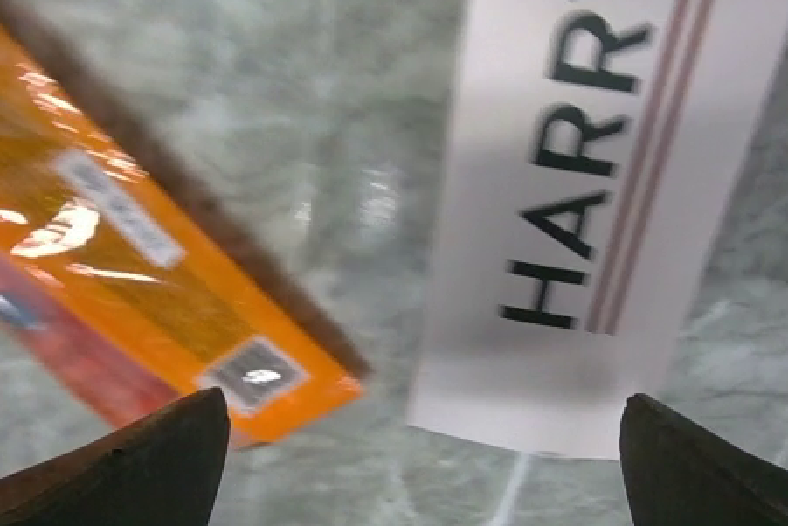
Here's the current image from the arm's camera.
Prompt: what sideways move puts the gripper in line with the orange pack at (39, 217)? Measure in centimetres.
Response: 9.0 centimetres left

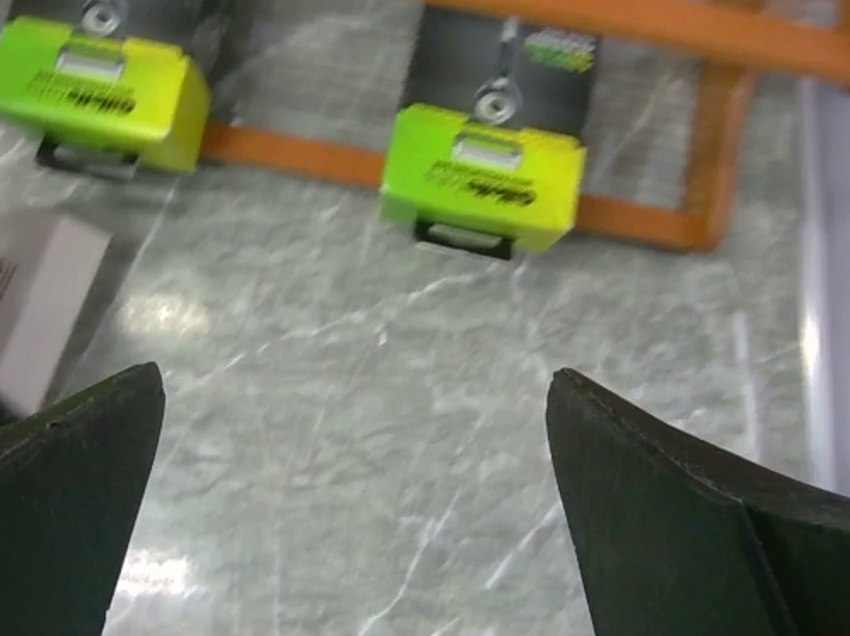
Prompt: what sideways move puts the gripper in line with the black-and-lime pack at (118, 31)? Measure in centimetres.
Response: 12.8 centimetres left

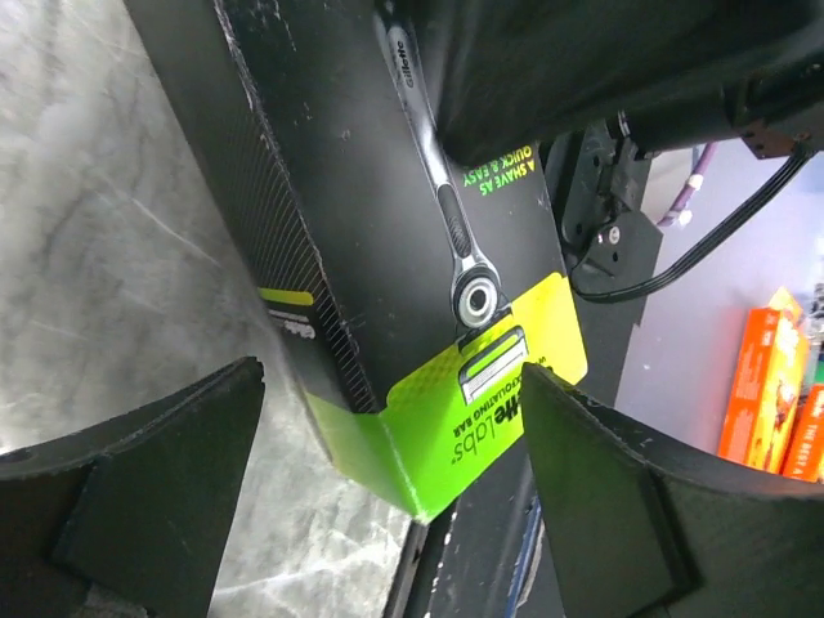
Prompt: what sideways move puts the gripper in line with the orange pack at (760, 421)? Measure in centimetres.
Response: 30.0 centimetres right

